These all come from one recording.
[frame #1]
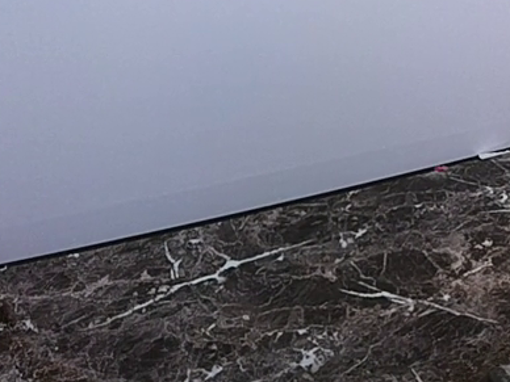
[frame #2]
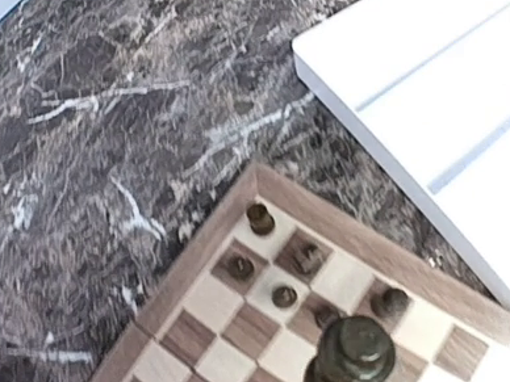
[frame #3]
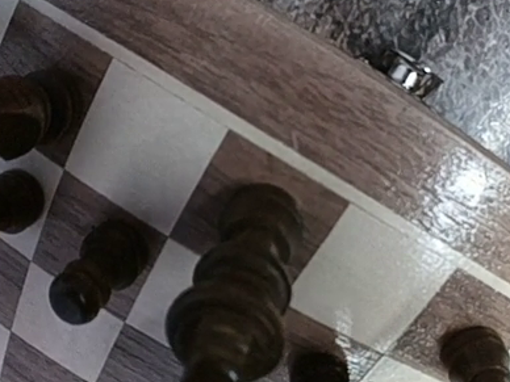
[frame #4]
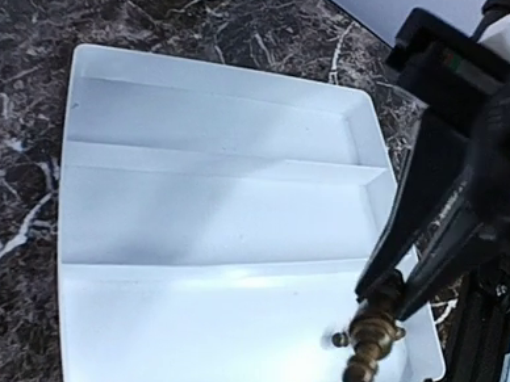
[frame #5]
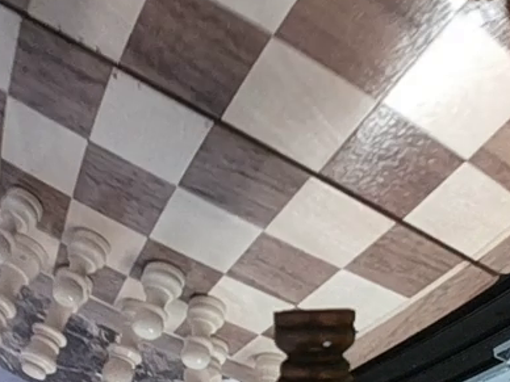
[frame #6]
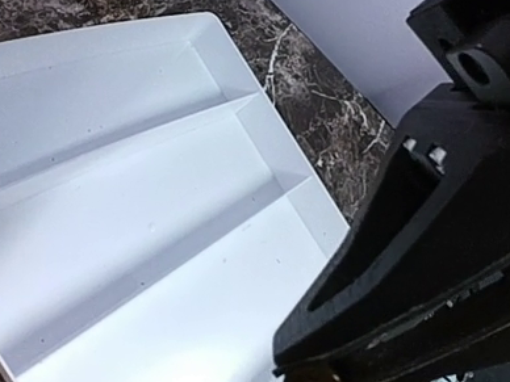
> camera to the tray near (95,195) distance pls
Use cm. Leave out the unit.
26.7
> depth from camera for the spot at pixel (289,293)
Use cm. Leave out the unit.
33.4
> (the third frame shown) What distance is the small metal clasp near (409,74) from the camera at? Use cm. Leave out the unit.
9.6
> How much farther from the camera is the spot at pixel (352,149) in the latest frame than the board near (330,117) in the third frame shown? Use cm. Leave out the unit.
38.5
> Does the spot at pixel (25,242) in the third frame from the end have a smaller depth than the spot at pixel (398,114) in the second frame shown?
Yes.
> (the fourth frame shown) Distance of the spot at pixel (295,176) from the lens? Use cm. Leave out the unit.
36.8
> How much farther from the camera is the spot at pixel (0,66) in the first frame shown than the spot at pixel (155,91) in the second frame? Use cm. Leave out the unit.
7.2
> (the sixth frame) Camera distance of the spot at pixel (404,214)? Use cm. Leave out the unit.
11.8
